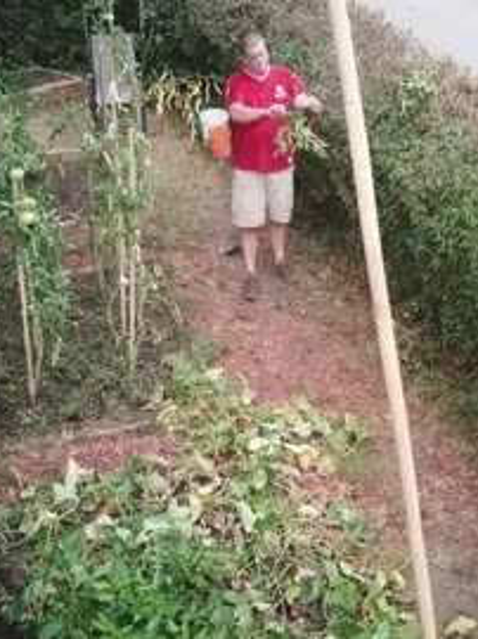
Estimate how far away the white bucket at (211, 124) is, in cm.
775.4
